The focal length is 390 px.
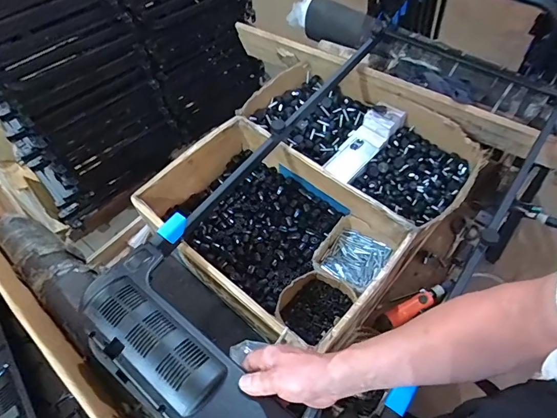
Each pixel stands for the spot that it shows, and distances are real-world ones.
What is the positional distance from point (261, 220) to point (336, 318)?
0.30 metres

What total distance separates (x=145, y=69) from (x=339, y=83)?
0.78m

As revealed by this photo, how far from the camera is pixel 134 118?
6.189ft

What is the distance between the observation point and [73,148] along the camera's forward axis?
186.4 cm

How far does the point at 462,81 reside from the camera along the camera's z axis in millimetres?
999

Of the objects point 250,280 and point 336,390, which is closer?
point 336,390

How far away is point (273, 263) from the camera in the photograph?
930mm

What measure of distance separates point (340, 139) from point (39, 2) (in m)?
0.99

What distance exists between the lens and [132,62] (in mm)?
1479

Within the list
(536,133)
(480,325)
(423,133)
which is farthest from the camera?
(423,133)

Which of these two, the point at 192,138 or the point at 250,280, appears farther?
the point at 192,138

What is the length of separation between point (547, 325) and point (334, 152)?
70.7 centimetres

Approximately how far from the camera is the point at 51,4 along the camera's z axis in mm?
1208

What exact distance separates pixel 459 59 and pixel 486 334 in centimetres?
77.3

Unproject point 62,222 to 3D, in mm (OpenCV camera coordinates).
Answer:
(-925, 56, 1692)

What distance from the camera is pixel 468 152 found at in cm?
97.3

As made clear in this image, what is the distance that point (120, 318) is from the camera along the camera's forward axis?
601 millimetres

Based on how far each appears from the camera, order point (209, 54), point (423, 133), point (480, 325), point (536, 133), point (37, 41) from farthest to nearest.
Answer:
point (209, 54) → point (37, 41) → point (423, 133) → point (536, 133) → point (480, 325)

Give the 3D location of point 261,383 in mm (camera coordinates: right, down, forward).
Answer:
(-22, 234, 528)

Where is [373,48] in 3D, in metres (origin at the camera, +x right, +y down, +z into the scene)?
(0.269, -0.454, 1.115)

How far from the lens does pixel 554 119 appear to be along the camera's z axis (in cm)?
85.1

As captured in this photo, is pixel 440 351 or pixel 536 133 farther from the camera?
pixel 536 133

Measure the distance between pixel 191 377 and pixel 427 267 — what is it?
0.65m
